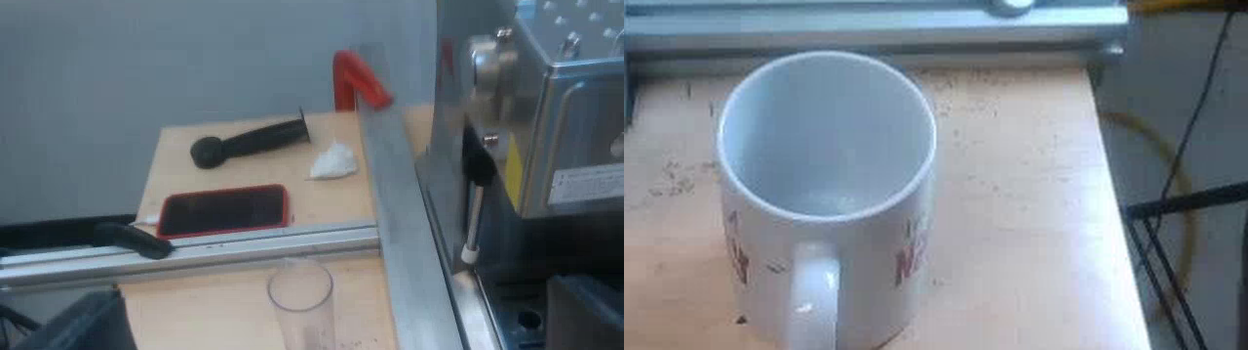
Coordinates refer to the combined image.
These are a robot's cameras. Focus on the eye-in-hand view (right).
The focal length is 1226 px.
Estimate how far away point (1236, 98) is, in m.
1.589
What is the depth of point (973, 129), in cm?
57.2
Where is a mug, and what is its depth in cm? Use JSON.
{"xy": [828, 183], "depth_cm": 51.5}
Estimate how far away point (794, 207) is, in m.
0.514
